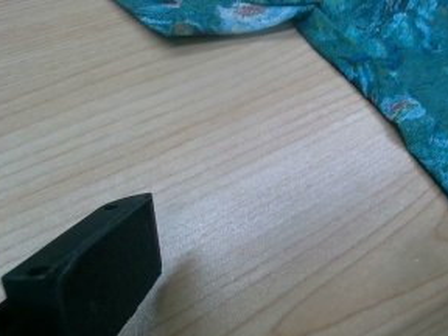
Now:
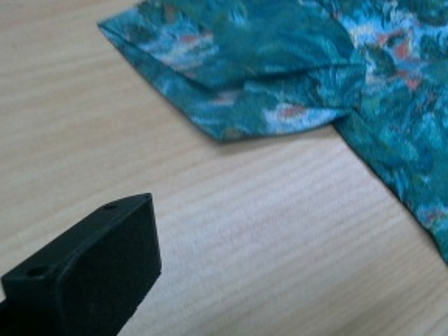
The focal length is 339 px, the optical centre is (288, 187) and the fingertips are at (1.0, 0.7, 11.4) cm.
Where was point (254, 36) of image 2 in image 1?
out of view
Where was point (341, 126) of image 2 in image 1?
[303, 26]
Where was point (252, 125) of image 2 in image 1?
[205, 20]
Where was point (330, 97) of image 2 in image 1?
out of view
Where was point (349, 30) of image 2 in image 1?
out of view
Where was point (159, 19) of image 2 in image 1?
out of view
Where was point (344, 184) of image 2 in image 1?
[304, 80]
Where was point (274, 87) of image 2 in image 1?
out of view
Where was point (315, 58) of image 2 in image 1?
out of view
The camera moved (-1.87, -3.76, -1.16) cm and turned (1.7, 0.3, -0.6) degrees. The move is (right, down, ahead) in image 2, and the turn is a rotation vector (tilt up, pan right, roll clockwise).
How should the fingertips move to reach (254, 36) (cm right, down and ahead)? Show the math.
Match in image 1: out of view, so can't triangulate
Depth ≈ 19.4 cm
Right of the camera = (x − centre x) × depth / focal length = (254 − 288) × 19.4 / 339 = -1.9 cm
Down from the camera = (y − centre y) × depth / focal length = (36 − 187) × 19.4 / 339 = -8.6 cm
From the fingertips = (right, down, depth) − fingertips = (-1.9, -8.6, 19.4) − (1.0, 0.7, 11.4) = (-2.9, -9.3, 8.0) cm
Between the fingers? no
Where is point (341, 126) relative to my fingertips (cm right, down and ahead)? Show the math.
Match in image 1: (303, 26)
Lens distortion: small
Corrected for the turn = (303, 26) rotated by (-1.7, -0.3, 0.6) degrees = (303, 38)
Disparity in y = 38 − 126 = -88 px
Pixels from centre = 38 − 187 = -149 px
Depth = (focal length × move down − pixels from centre × move ahead) / disparity = (339 × (-3.76) − (-149) × (-1.16)) / (-88) = (-1274.64 − 172.84) / (-88) = -1447.48 / (-88) = 16.4 cm
Right of the camera = (x − centre x) × depth / focal length = (341 − 288) × 16.4 / 339 = 2.6 cm
Down from the camera = (y − centre y) × depth / focal length = (126 − 187) × 16.4 / 339 = -3.0 cm
From the fingertips = (right, down, depth) − fingertips = (2.6, -3.0, 16.4) − (1.0, 0.7, 11.4) = (1.6, -3.7, 5.0) cm
Between the fingers? no
